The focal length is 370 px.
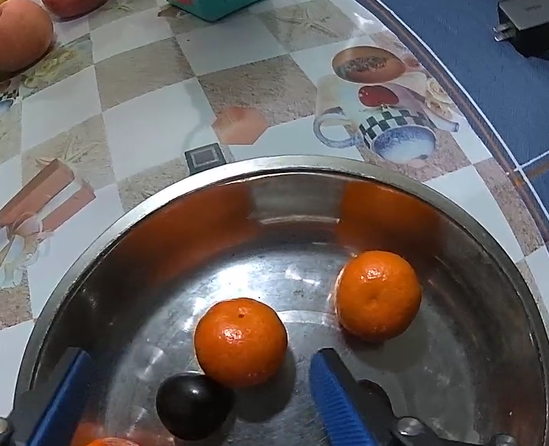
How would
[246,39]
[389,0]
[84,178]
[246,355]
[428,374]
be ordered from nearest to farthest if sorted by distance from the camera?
[246,355] → [428,374] → [84,178] → [246,39] → [389,0]

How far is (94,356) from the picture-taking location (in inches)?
5.62

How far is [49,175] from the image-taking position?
0.199 metres

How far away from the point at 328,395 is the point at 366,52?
0.749 ft

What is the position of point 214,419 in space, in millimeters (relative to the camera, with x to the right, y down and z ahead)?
(-21, 78, 129)

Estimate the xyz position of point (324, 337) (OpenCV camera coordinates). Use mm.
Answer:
(24, 50, 159)

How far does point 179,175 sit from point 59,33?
0.775 ft

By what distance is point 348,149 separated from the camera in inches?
7.91

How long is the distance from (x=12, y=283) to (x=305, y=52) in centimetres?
24.3

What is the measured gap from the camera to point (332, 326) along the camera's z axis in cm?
16.1

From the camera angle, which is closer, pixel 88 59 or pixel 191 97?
pixel 191 97

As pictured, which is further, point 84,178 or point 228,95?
point 228,95

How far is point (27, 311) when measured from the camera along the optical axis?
0.162 m

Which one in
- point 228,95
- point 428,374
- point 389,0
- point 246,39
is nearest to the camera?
point 428,374

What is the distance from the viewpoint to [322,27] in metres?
0.252

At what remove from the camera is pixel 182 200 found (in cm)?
15.4

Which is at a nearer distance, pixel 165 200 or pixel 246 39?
pixel 165 200

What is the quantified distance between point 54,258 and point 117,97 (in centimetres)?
11.8

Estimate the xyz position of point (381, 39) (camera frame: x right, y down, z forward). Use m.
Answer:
(0.086, -0.138, 0.246)

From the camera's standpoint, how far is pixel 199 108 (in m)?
0.215

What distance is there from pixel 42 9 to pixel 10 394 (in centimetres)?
30.9

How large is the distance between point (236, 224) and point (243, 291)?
3.1cm

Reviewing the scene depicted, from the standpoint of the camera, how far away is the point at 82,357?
89 mm
